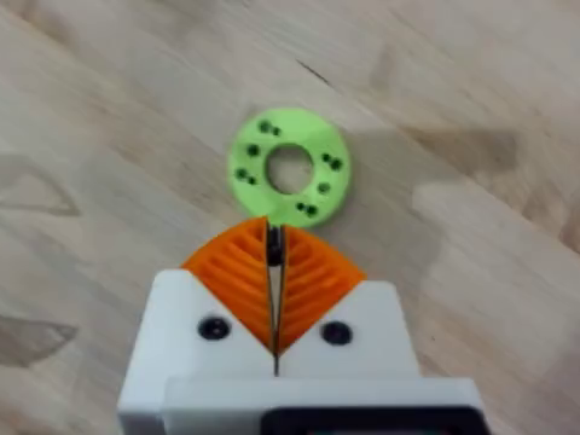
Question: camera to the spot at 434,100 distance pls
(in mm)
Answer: 335

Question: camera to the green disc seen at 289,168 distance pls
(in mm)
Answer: 340

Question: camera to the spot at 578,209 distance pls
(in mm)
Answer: 342

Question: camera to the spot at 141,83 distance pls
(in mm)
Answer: 339

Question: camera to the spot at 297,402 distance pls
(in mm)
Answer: 105

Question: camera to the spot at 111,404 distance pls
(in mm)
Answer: 373

